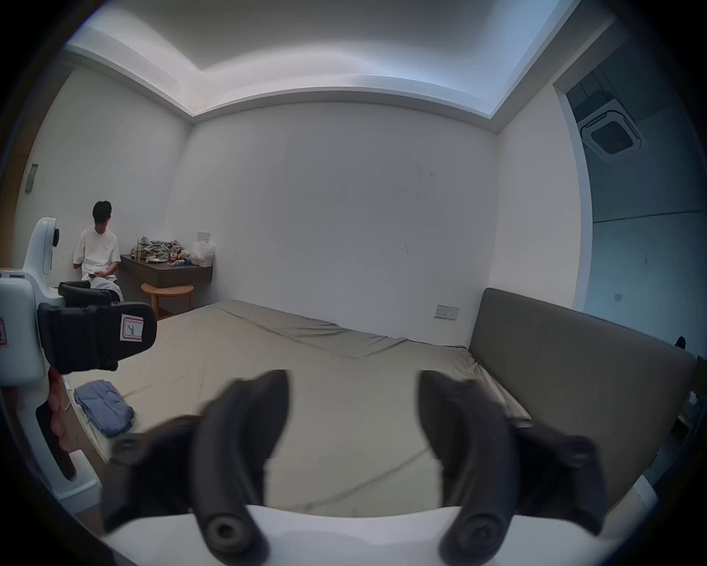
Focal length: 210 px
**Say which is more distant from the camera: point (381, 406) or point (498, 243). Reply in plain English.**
Point (498, 243) is more distant.

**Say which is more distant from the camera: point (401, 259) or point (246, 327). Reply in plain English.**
Point (401, 259) is more distant.

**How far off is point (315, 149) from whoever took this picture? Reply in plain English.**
It's roughly 1.44m from the lens.

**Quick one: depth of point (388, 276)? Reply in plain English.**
Somewhere near 1.47m.

